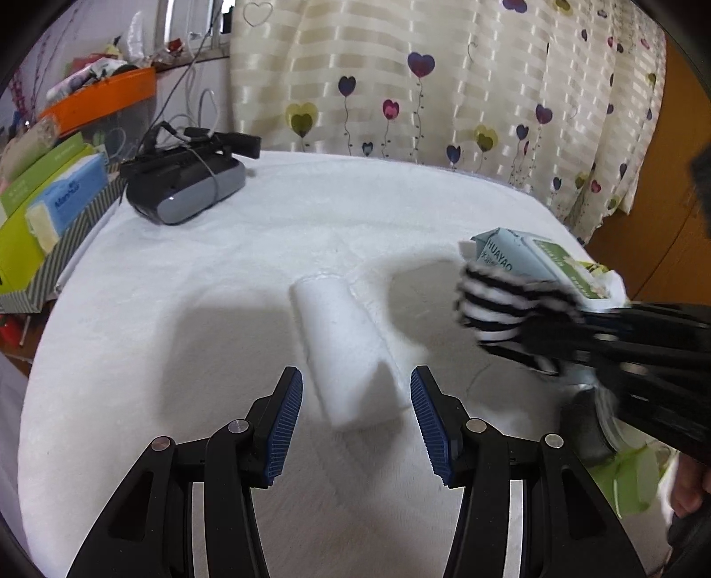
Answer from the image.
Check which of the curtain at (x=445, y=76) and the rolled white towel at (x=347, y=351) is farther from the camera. The curtain.
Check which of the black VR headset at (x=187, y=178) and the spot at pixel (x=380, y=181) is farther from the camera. The spot at pixel (x=380, y=181).
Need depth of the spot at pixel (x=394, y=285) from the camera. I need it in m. It's 0.223 m away.
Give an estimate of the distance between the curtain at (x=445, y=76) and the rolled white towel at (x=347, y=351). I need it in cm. Just about 61.5 cm.
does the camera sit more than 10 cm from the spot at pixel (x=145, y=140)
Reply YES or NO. YES.
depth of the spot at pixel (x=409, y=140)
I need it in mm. About 574 mm from the camera.
